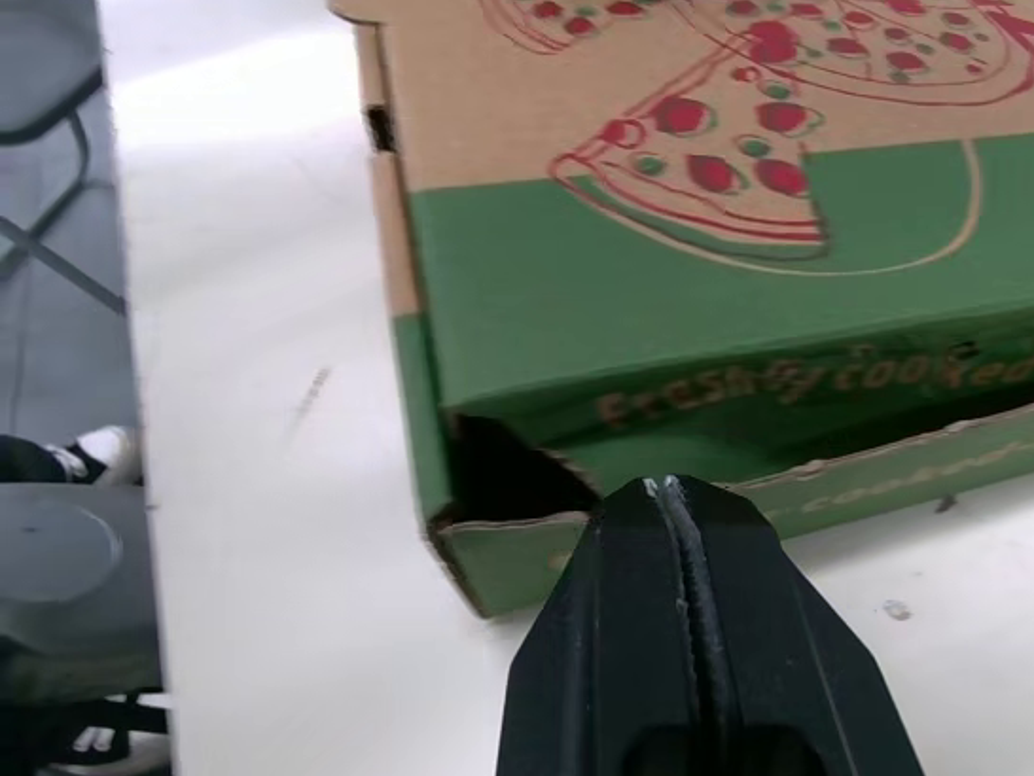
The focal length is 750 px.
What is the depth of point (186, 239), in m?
0.236
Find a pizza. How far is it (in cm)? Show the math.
Position in the image: (900, 38)
Endpoints: (713, 39), (1010, 39)
Apparent span = 1010 - 713 = 297 px
Actual span ≈ 6.8 cm
Depth = focal length × actual span / apparent span = 750 × 6.8 / 297 = 17.2 cm
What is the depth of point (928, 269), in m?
0.123
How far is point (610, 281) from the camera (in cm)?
11.8
